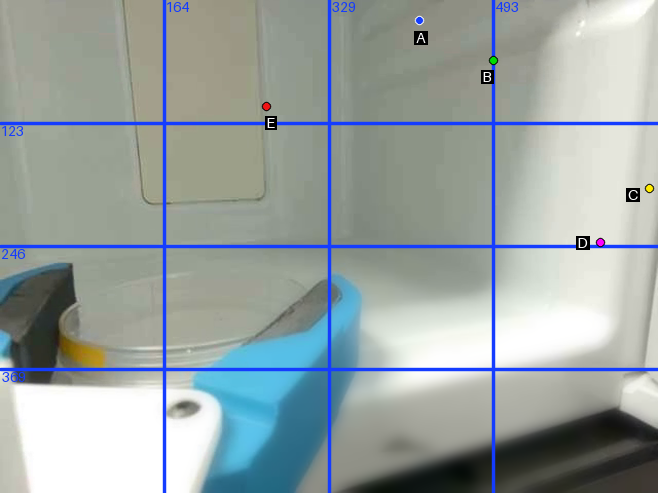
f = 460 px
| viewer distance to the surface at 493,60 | 21 centimetres |
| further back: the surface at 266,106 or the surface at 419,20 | the surface at 266,106 |
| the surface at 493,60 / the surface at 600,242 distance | 10 centimetres |
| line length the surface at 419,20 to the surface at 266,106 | 12 centimetres |
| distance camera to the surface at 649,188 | 16 centimetres |
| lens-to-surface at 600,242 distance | 17 centimetres |
